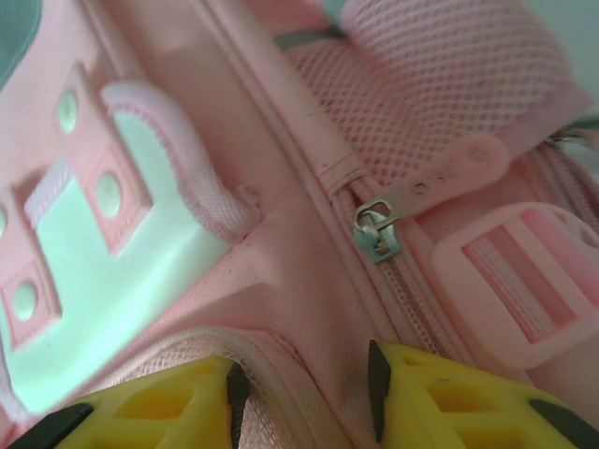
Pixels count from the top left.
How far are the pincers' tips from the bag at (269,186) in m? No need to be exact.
About 0.05 m
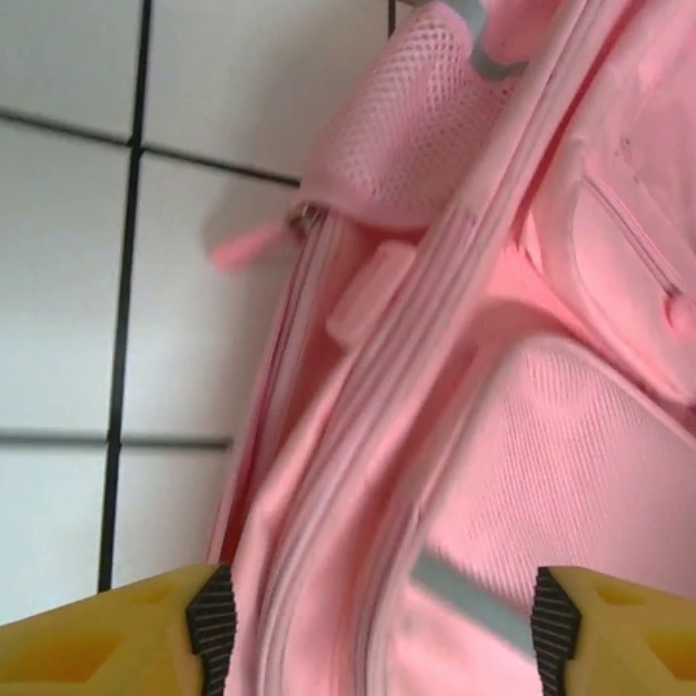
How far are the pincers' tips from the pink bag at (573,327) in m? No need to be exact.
About 0.14 m
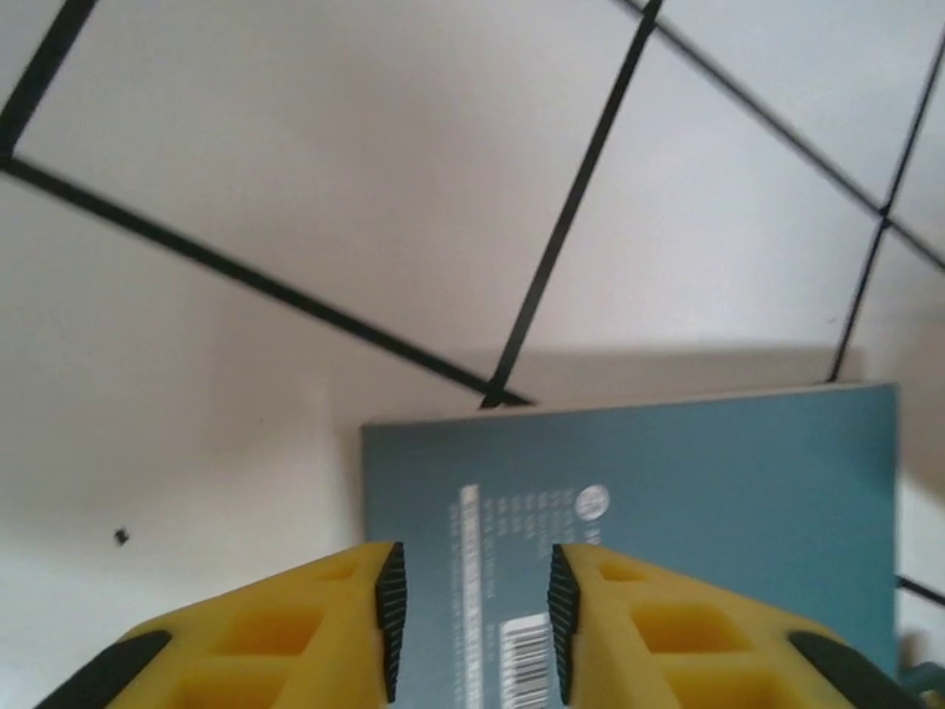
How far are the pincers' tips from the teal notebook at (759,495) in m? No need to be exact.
About 0.08 m
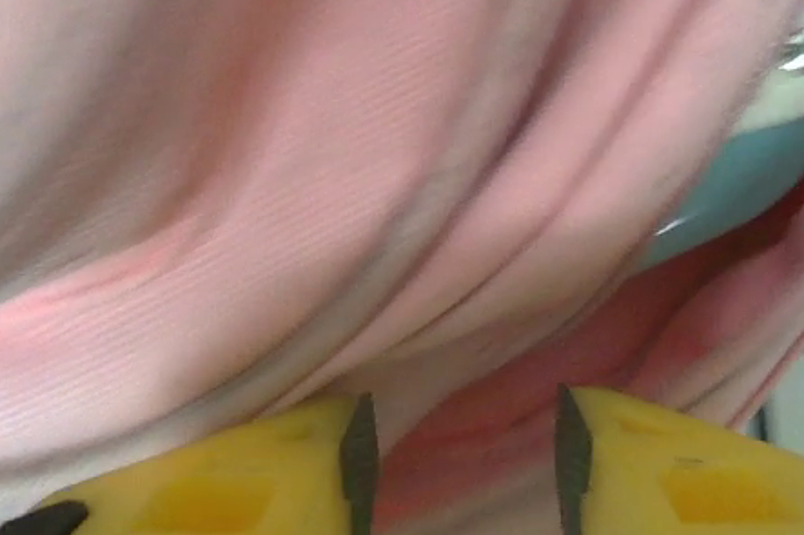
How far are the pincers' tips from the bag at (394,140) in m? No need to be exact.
About 0.04 m
